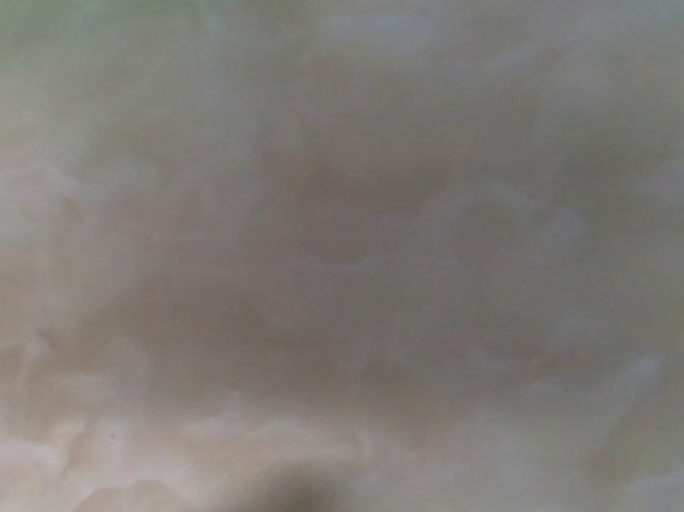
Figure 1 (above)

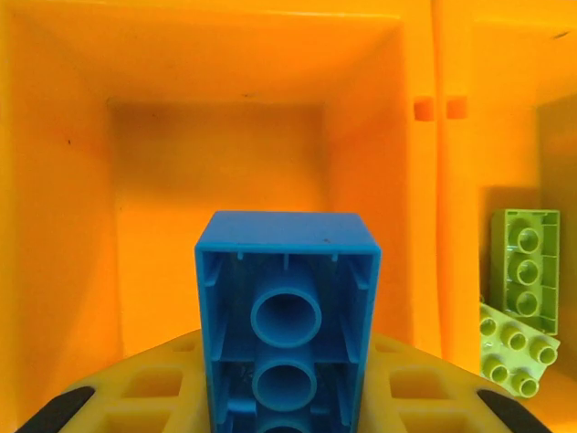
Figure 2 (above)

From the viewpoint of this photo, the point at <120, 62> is 12.2cm away.
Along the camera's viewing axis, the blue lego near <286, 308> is 7.2cm out.
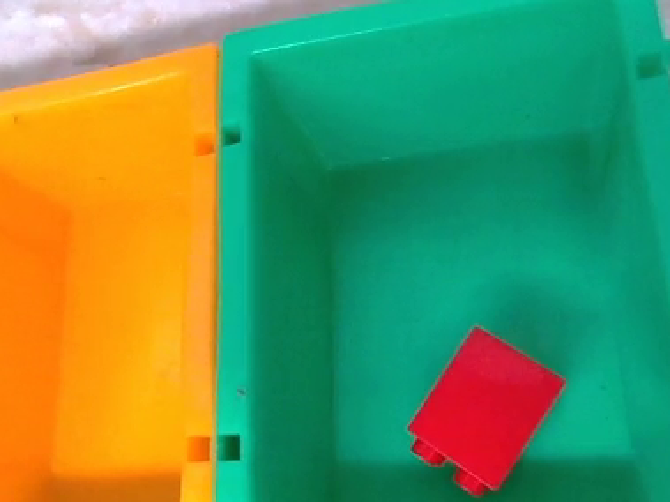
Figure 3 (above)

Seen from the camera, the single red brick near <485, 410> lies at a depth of 20.3cm.
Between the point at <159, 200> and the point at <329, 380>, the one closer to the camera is the point at <329, 380>.
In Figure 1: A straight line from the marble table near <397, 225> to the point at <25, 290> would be 7.3cm long.
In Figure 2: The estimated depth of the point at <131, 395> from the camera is 6.2cm.
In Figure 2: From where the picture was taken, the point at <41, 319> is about 9.6cm away.
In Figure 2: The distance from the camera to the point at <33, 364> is 9.1cm.
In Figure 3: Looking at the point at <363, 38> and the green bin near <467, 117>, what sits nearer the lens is the point at <363, 38>.
